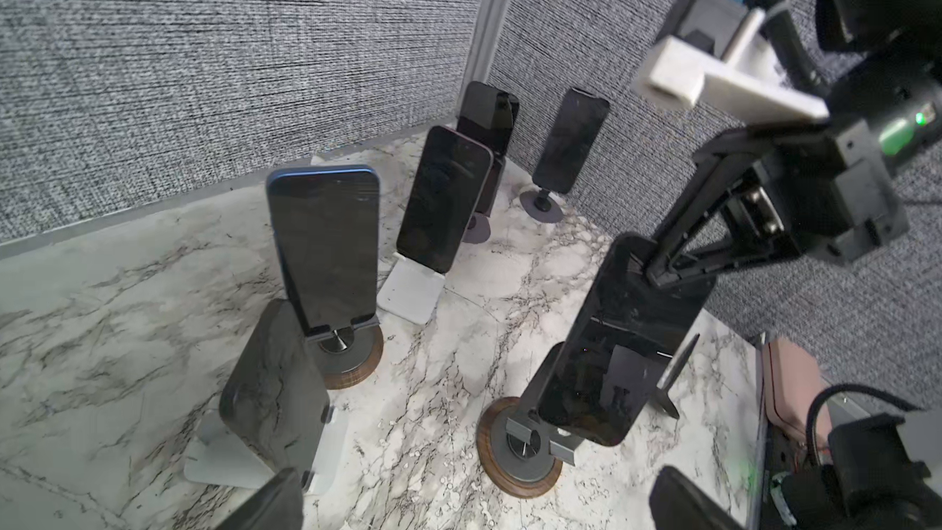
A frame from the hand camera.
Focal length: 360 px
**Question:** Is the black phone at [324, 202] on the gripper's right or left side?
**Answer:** Left.

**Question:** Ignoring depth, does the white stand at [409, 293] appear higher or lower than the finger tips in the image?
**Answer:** Higher.

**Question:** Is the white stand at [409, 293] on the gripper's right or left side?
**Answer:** Left.

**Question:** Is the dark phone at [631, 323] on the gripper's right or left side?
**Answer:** Right.

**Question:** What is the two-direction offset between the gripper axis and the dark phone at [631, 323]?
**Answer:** Right by 110 mm, down by 45 mm.

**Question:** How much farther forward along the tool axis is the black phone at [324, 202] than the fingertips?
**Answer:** 179 mm.

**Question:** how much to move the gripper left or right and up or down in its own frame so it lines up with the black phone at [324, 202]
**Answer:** Left by 100 mm, up by 26 mm.

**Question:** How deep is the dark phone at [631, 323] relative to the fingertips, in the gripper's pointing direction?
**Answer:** 145 mm.

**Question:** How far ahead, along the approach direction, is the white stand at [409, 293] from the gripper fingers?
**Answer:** 324 mm.

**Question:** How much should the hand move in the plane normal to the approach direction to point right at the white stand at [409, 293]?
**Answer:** Left by 76 mm, down by 116 mm.

